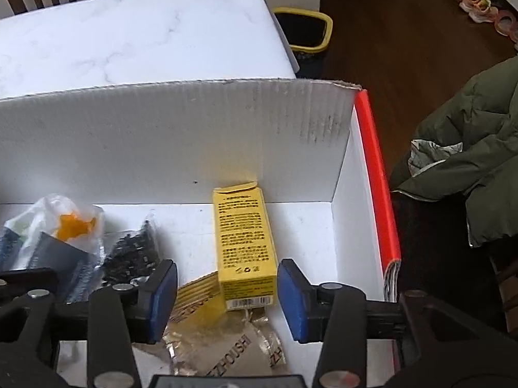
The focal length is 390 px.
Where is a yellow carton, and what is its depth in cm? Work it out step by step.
Pixel: (246, 262)
Edge pixels: (217, 248), (273, 243)
Apparent size = √((273 - 217)² + (248 - 243)²) = 56 px
True size ≈ 3.1 cm
Depth = focal length × true size / apparent size = 390 × 3.1 / 56 = 21.6 cm
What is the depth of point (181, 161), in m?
0.239
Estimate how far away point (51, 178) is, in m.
0.257
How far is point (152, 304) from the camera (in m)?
0.096
